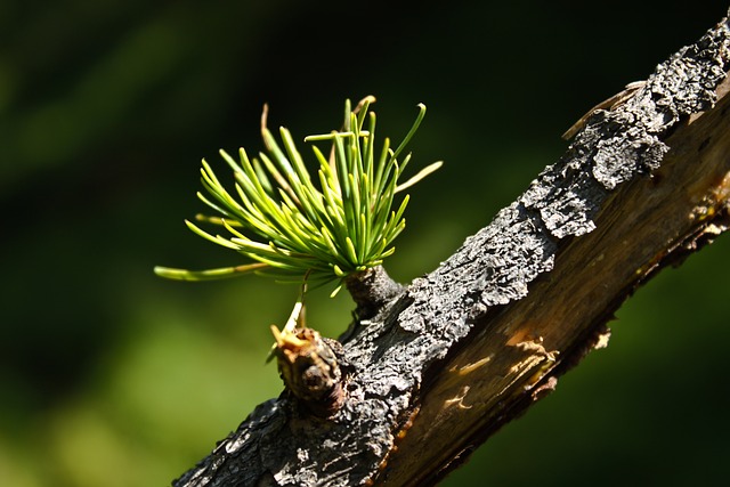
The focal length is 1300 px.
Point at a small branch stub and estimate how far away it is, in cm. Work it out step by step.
Pixel: (310, 370)
Endpoints: (285, 329), (333, 413)
Apparent size = √((333 - 285)² + (413 - 329)²) = 97 px
Physical size ≈ 1.3 cm
Distance = focal length × physical size / apparent size = 1300 × 1.3 / 97 = 17.4 cm
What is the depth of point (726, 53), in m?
0.180
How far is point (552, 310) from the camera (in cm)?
18.2
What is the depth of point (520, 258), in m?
0.177
